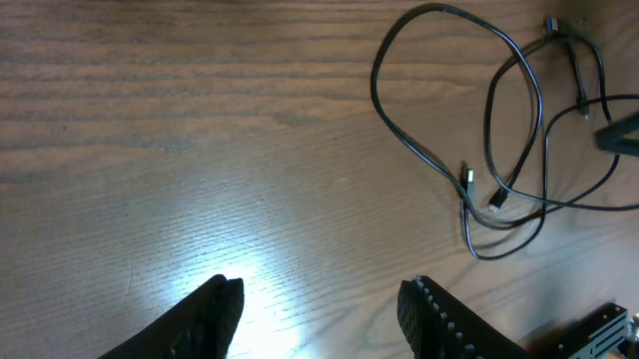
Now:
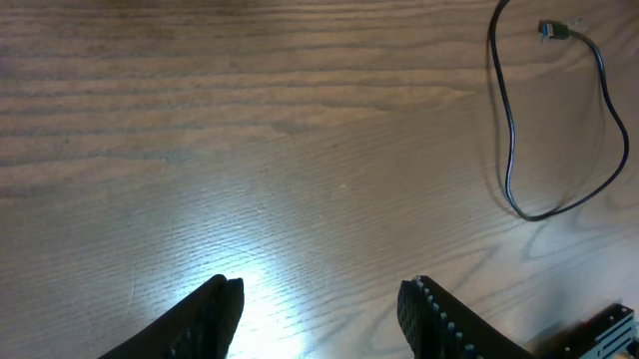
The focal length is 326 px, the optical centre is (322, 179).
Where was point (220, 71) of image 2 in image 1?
[221, 59]
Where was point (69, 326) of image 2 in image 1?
[64, 314]
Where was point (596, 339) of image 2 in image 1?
[589, 337]
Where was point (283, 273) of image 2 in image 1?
[280, 266]
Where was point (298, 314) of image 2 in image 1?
[294, 307]
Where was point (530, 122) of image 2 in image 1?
[531, 119]
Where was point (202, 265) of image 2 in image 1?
[199, 256]
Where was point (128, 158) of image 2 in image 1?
[126, 146]
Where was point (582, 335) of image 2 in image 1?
[576, 333]
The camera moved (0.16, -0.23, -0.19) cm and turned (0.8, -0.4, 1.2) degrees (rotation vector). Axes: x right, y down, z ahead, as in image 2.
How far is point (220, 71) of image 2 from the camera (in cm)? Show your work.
Match in image 1: (221, 59)
Lens distortion: small
With the camera's turn undone = (221, 59) rotated by (-0.8, 0.4, -1.2) degrees = (222, 66)
Disparity in y = 66 - 71 = -5 px, too small to triangulate
Depth ≈ 22.6 cm
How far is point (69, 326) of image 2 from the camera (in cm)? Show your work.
Match in image 1: (64, 314)
Lens distortion: small
With the camera's turn undone = (64, 314) rotated by (-0.8, 0.4, -1.2) degrees = (69, 324)
Disparity in y = 324 - 326 = -2 px, too small to triangulate
Depth ≈ 21.7 cm
